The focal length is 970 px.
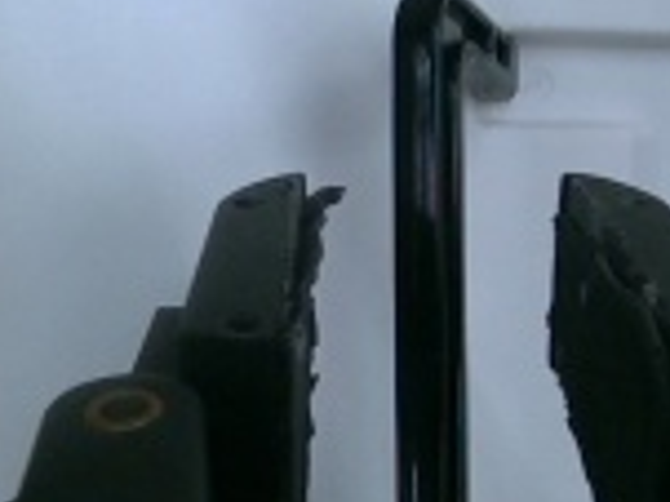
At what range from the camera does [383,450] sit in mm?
162

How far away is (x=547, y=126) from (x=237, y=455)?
107 millimetres

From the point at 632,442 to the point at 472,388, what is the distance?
8.4 cm

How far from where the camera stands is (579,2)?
164mm

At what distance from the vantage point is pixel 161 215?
0.515 ft

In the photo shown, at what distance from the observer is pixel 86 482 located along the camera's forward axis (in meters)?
0.065

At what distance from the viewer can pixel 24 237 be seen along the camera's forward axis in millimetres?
154

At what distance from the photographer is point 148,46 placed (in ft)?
0.513

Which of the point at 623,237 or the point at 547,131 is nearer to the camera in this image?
the point at 623,237

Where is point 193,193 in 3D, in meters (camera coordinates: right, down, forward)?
(-0.023, -0.010, 0.158)

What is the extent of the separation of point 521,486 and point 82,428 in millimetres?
112

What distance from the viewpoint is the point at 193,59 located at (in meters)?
0.157

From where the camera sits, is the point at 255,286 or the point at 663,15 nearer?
the point at 255,286

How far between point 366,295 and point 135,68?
53 mm

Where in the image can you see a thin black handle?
(423, 117)

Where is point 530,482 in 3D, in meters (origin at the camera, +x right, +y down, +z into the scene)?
(0.033, 0.039, 0.167)

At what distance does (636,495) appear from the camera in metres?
0.080
